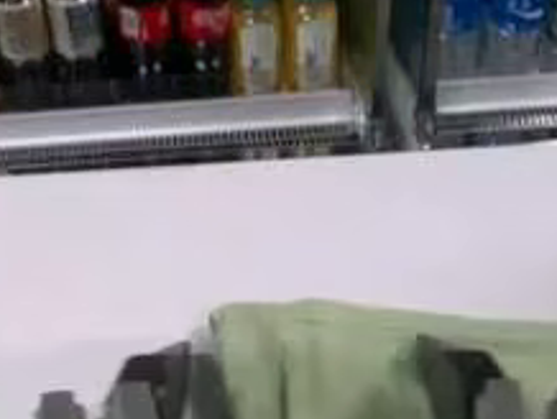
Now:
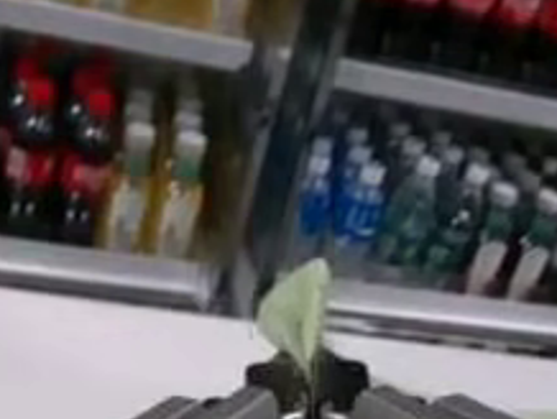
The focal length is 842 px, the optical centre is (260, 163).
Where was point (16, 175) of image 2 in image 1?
[133, 35]
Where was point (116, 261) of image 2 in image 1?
[259, 105]
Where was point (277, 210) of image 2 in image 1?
[421, 14]
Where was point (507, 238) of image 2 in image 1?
out of view
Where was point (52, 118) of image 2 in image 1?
out of view
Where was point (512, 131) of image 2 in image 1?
out of view
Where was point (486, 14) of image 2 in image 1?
out of view
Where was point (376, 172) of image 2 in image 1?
out of view
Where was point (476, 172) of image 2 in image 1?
out of view
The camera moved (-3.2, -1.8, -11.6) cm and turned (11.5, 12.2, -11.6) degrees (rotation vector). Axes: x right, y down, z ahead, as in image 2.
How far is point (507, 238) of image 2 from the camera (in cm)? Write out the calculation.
Same point in image 1: out of view, so can't triangulate
Estimated depth ~ 128.3 cm
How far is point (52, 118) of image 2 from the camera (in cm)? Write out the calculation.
Same point in image 1: out of view, so can't triangulate
Estimated depth ~ 109.8 cm
